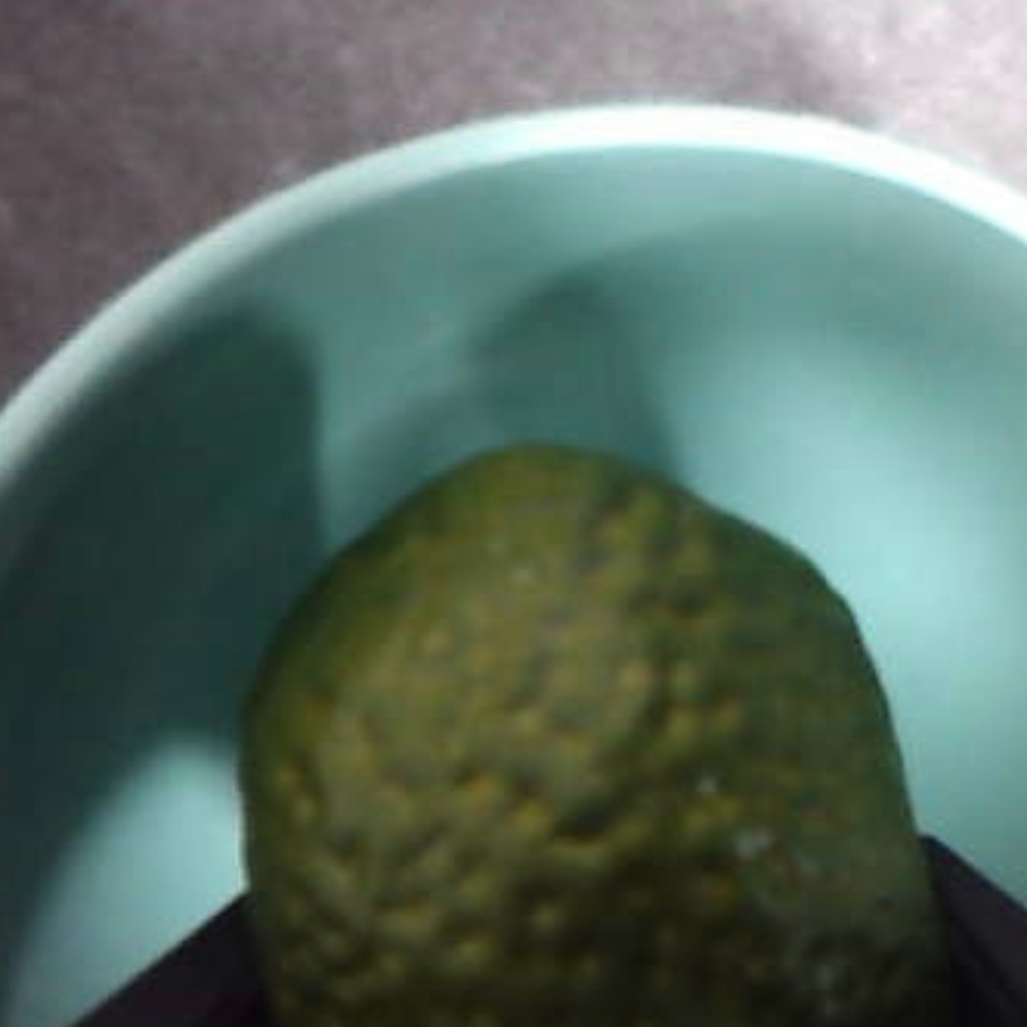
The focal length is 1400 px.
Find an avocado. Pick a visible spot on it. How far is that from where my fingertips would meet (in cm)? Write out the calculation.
Where the fingertips would meet: at (637, 882), depth ≈ 12.3 cm
Avocado: at (598, 917), depth ≈ 8.2 cm
Ahead = object depth - fingertip depth = 8.2 - 12.3 = -4.1 cm
Right of the fingertips ≈ -0.3 cm
Down from the fingertips ≈ -0.8 cm
Straight-line distance = sqrt(ahead^2 + right^2 + down^2) = sqrt((-4.1)^2 + (-0.3)^2 + (-0.8)^2) = 4.2 cm
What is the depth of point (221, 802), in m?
0.15
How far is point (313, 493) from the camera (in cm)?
14.3
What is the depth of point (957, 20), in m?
0.16
